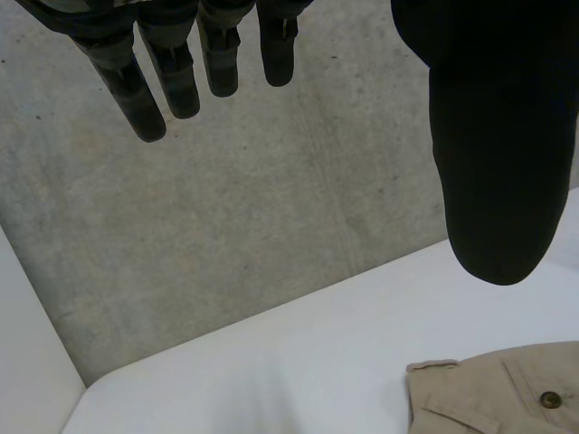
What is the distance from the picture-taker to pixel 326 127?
2.244 feet

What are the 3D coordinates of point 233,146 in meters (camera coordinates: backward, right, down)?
(-0.655, -0.104, -0.135)

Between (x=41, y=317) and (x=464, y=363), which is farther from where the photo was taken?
(x=41, y=317)

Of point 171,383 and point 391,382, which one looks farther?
point 171,383

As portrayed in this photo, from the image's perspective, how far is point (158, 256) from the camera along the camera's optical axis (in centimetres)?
66.1

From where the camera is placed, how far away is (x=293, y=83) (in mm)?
658

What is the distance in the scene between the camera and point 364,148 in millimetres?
707

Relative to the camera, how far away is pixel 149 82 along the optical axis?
1.981 feet

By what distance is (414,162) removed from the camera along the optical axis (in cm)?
73.4

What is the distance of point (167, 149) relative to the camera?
2.076ft

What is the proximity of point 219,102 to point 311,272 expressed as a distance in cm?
37.4

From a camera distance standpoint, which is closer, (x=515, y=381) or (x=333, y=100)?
(x=515, y=381)

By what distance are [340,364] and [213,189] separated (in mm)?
376

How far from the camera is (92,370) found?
671 millimetres

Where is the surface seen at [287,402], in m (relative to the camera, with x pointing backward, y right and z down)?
(-0.448, -0.004, 0.232)

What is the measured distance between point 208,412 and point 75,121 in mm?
511

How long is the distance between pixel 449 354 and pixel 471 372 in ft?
0.190

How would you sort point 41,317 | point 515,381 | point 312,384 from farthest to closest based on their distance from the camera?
point 41,317 → point 312,384 → point 515,381

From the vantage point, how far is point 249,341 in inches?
24.58

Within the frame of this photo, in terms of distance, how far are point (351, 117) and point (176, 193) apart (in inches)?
14.23

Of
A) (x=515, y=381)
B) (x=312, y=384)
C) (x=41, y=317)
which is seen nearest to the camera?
(x=515, y=381)

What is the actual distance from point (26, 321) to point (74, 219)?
0.181 m

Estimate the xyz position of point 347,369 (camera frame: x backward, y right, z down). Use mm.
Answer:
(-471, 76, 199)
